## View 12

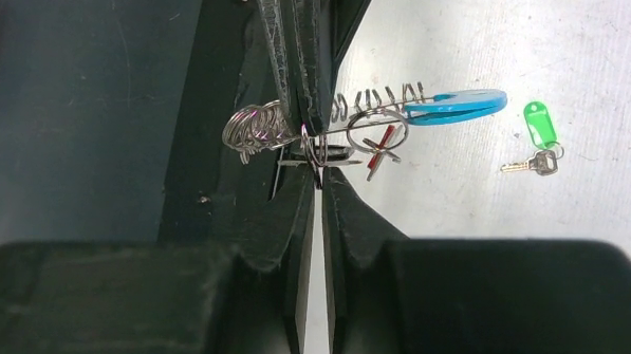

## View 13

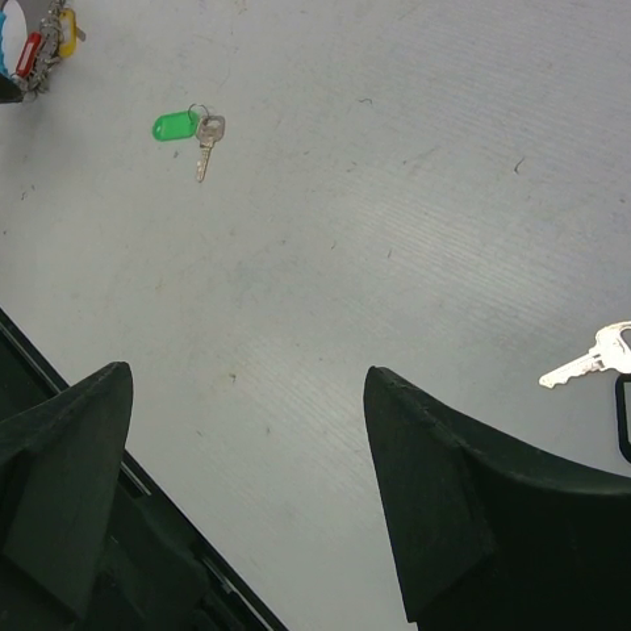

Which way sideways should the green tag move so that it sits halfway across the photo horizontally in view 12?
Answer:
left
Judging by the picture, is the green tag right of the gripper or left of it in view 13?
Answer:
left
